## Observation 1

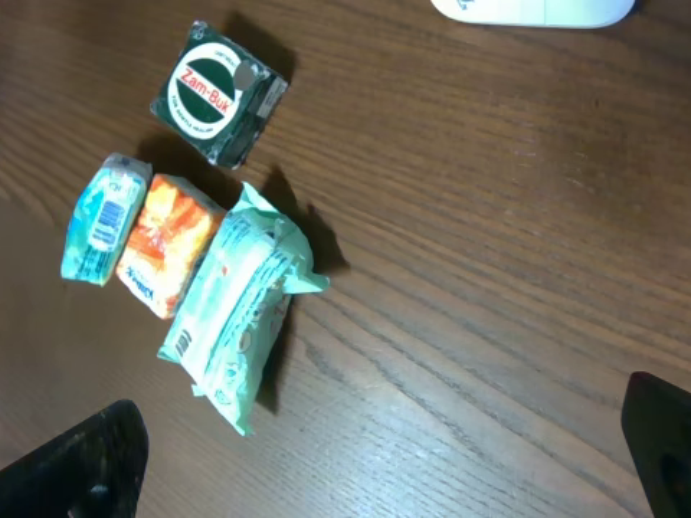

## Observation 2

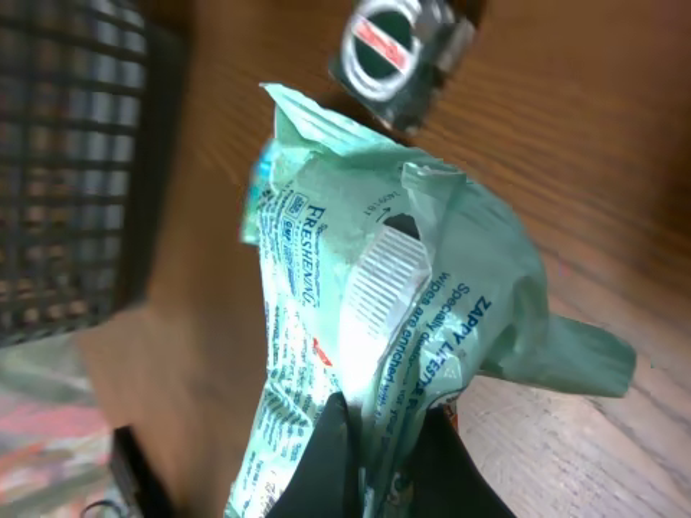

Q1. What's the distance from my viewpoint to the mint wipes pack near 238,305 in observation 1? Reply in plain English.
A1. The mint wipes pack near 238,305 in observation 1 has a depth from the camera of 25.0 cm.

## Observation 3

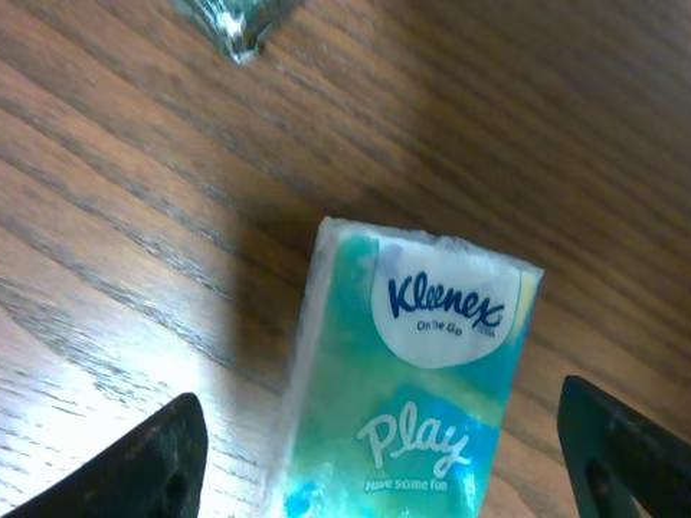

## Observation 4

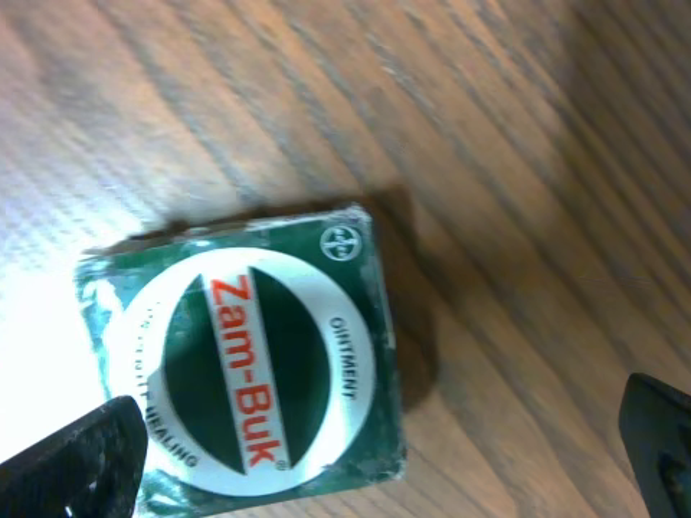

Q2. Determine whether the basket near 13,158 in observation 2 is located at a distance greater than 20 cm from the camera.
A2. Yes.

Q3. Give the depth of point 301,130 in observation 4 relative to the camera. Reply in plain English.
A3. From the look of it, point 301,130 in observation 4 is 12.0 cm from the camera.

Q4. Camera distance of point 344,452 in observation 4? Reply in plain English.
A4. The distance between the camera and point 344,452 in observation 4 comes out to 10.3 cm.

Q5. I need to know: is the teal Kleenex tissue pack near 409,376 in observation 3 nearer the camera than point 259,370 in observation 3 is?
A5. Yes.

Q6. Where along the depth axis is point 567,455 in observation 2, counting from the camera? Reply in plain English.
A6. The depth of point 567,455 in observation 2 is 19.8 cm.

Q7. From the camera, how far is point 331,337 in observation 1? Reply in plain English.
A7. The distance from the camera to point 331,337 in observation 1 is 26.4 cm.

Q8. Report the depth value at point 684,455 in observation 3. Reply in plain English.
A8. From the look of it, point 684,455 in observation 3 is 6.1 cm from the camera.

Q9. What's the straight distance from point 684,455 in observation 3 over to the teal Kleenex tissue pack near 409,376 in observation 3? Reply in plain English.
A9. Measured point to point, point 684,455 in observation 3 and the teal Kleenex tissue pack near 409,376 in observation 3 are 4.8 cm apart.

